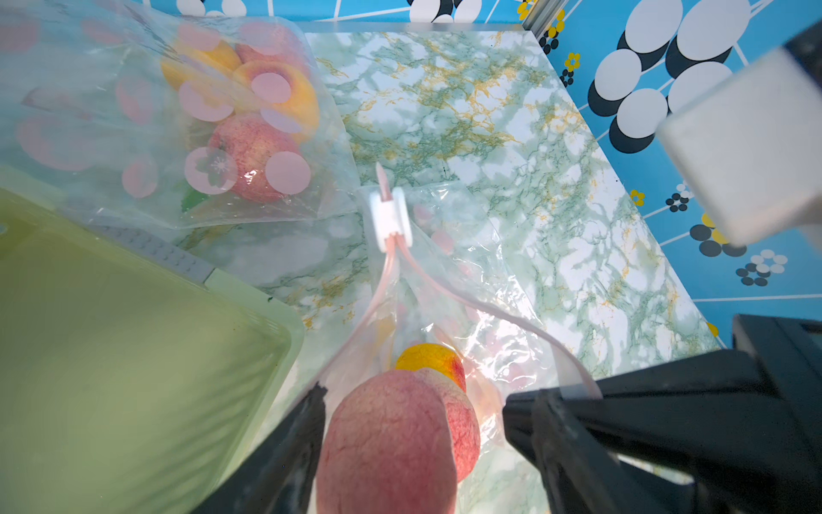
**How should the jaws travel relative to themselves to get to the peach seen at 463,423 (mm)? Answer in JSON. Use signs: + is right and down and forward.**
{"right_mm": 22, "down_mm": 71, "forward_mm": 39}

